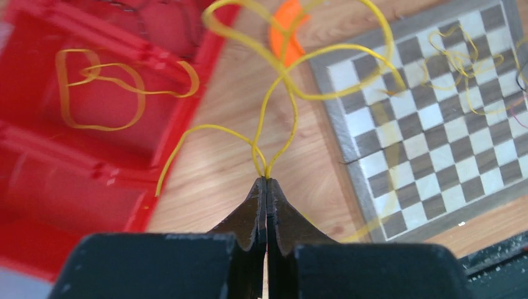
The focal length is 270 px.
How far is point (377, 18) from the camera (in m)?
0.353
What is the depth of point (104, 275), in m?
0.031
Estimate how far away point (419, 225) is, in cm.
36.2
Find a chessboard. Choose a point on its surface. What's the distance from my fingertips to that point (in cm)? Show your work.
Where the fingertips would meet: at (266, 183), depth: about 14.9 cm
Chessboard: at (435, 157), depth: about 35.5 cm
Ahead = object depth - fingertip depth = 35.5 - 14.9 = 20.6 cm
Right of the fingertips: about 22.3 cm
Down from the fingertips: about -1.0 cm
Straight-line distance = sqrt(ahead^2 + right^2 + down^2) = sqrt(20.6^2 + 22.3^2 + (-1.0)^2) = 30.4 cm
